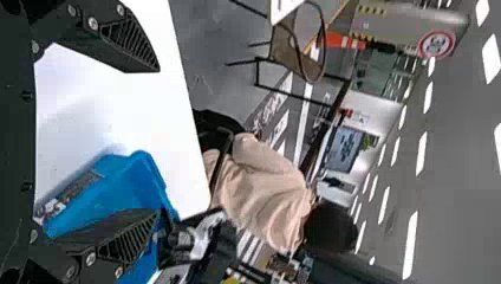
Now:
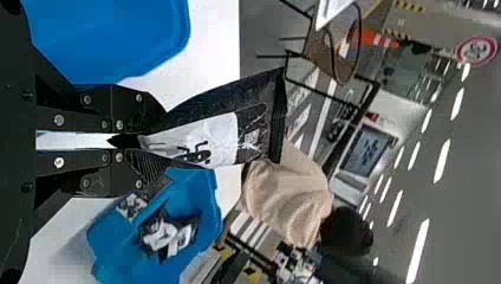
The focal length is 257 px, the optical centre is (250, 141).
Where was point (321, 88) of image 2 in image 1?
[297, 92]
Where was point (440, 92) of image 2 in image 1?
[411, 89]
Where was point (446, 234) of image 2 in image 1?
[434, 224]
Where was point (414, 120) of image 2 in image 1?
[391, 117]
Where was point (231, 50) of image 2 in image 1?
[163, 32]
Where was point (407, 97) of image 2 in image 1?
[381, 96]
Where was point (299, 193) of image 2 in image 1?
[275, 193]
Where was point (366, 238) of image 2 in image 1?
[352, 233]
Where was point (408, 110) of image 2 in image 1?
[384, 109]
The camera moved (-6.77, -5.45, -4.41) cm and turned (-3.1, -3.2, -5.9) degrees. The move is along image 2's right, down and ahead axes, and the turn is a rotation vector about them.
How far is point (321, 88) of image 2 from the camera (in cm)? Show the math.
In image 1: (297, 92)
Lens distortion: small
With the camera's turn undone = (297, 92) rotated by (3.1, 3.2, 5.9) degrees = (318, 83)
Disparity in y = 83 − 88 = -5 px, too small to triangulate
Depth by eye ≈ 443.9 cm
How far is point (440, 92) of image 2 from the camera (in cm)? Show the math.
In image 1: (411, 89)
Lens distortion: small
With the camera's turn undone = (411, 89) rotated by (3.1, 3.2, 5.9) degrees = (439, 91)
Disparity in x = 439 − 440 = -1 px, too small to triangulate
Depth by eye ≈ 818.1 cm
